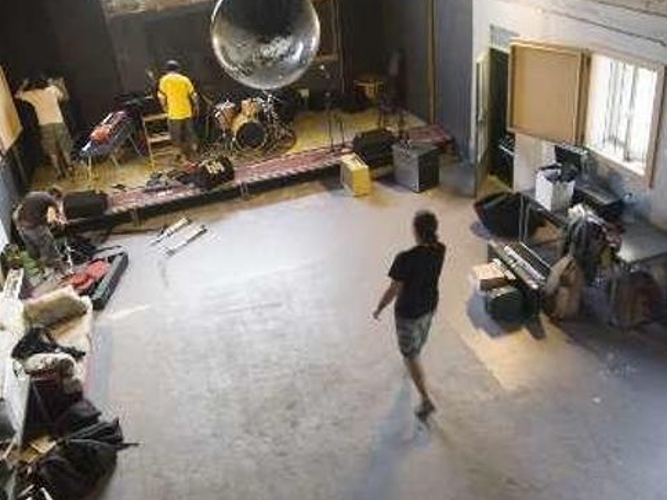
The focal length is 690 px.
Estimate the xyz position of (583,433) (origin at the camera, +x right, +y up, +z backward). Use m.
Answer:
(2.09, -1.55, -6.09)

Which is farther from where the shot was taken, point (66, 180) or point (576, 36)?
point (66, 180)

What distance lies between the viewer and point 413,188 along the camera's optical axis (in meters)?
10.7

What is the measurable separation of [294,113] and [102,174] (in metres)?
3.90

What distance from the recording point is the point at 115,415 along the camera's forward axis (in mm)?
6682

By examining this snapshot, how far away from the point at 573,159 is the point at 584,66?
3.84 ft

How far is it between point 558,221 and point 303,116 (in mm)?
6732

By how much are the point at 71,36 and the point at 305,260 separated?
6.53 metres

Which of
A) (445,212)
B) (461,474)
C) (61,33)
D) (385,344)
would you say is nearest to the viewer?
(461,474)

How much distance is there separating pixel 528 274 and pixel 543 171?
1334 mm

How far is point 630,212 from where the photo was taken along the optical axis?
7942 millimetres

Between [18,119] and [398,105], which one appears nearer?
[18,119]

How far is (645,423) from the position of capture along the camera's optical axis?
20.2ft

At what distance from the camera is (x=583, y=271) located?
24.2ft

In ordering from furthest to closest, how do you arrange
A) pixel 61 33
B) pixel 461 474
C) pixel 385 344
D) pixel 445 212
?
pixel 61 33, pixel 445 212, pixel 385 344, pixel 461 474

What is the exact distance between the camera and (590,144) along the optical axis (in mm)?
8285

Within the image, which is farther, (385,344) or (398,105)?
(398,105)

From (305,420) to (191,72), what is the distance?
8.53 meters

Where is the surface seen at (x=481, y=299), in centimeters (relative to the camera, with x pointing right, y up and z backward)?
(164, -55, -798)

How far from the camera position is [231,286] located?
8.67 meters

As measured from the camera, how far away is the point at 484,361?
7027 mm

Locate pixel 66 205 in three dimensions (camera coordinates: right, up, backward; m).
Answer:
(-4.02, 0.68, -10.15)

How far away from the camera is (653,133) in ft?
23.6
